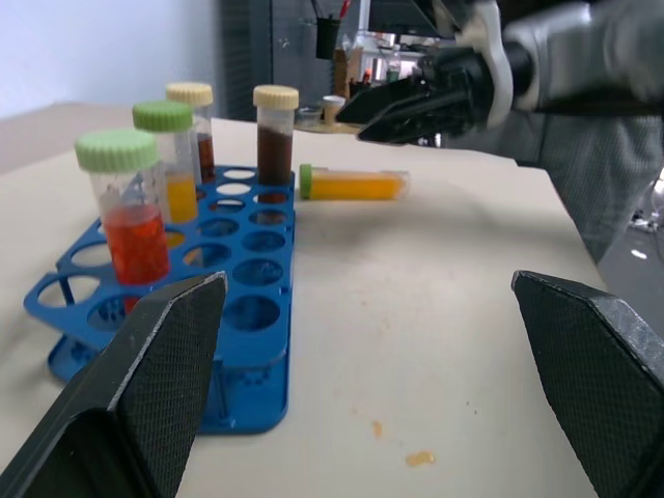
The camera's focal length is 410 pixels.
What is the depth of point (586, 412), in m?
0.072
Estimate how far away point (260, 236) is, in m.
0.276
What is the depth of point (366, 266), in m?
0.328
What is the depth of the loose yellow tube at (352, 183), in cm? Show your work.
True size ≈ 2.9 cm
Edge pixels: (352, 199), (353, 171)
Size in the image = sqrt((353 - 352)^2 + (199 - 171)^2) = 28 px
Depth = focal length * true size / size in the image = 410 * 2.9 / 28 = 42.5 cm
